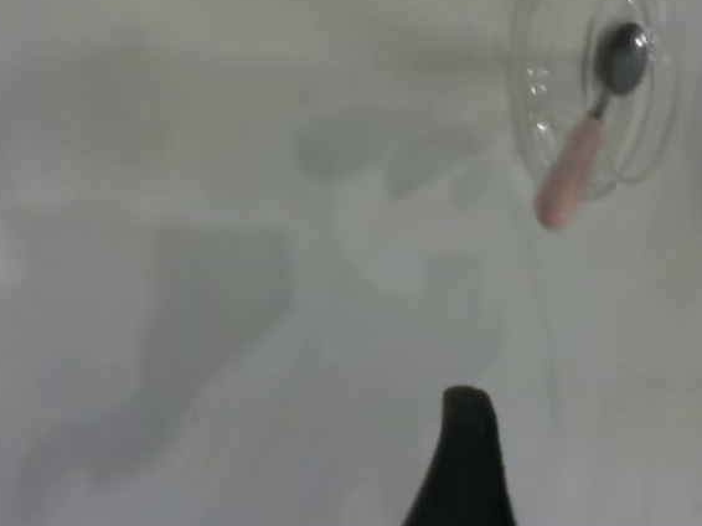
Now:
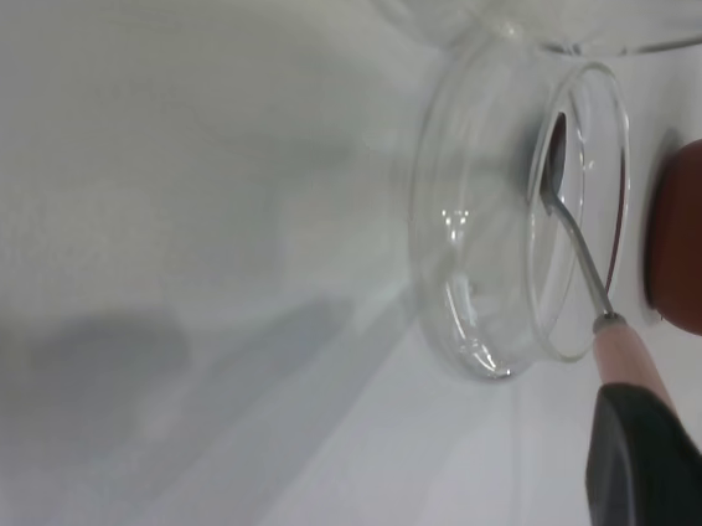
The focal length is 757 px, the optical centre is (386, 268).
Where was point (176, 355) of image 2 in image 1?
[373, 100]
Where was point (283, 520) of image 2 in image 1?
[424, 234]
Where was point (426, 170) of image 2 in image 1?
[531, 37]
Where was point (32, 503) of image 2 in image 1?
[304, 148]
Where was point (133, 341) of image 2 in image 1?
[353, 82]
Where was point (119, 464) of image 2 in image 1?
[342, 149]
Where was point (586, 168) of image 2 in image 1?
[669, 75]
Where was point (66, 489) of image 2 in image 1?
[318, 149]
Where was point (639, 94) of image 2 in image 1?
out of view
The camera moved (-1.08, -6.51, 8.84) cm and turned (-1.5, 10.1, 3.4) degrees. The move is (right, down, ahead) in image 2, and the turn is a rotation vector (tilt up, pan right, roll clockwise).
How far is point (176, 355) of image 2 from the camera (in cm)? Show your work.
Same point in image 1: (373, 100)
Lens distortion: small
Without the rotation = (373, 100) rotated by (1.5, -10.1, -3.4) degrees = (226, 81)
Shift in y = 81 - 355 = -274 px
Pixels from centre = 81 - 268 = -187 px
Depth = (focal length * move down - pixels from centre * move ahead) / shift = (757 * (-6.51) - (-187) * 8.84) / (-274) = (-4928.07 - (-1653.08)) / (-274) = -3274.99 / (-274) = 12.0 cm
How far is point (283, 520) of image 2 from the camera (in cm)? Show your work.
Same point in image 1: (424, 234)
Lens distortion: small
Without the rotation = (424, 234) rotated by (1.5, -10.1, -3.4) degrees = (287, 216)
Shift in y = 216 - 520 = -304 px
Pixels from centre = 216 - 268 = -52 px
Depth = (focal length * move down - pixels from centre * move ahead) / shift = (757 * (-6.51) - (-52) * 8.84) / (-304) = (-4928.07 - (-459.68)) / (-304) = -4468.39 / (-304) = 14.7 cm
